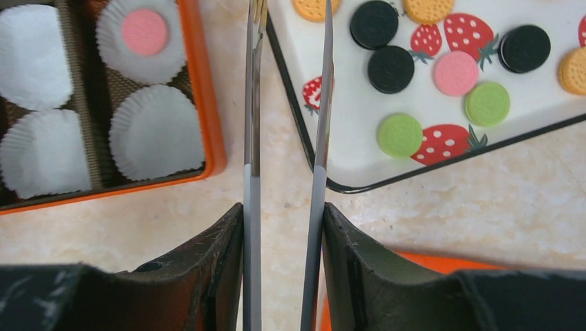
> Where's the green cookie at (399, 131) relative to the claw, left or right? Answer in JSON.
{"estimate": "right"}
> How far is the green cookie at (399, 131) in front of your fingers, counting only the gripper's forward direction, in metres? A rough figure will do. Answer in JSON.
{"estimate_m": 0.14}
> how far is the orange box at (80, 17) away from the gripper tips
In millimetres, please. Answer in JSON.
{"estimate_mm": 275}
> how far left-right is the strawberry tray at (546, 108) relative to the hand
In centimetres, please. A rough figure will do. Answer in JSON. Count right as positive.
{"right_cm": 26}
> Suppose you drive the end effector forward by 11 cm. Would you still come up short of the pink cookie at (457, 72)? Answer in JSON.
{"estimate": true}
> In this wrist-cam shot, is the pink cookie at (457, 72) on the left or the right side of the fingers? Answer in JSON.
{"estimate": "right"}
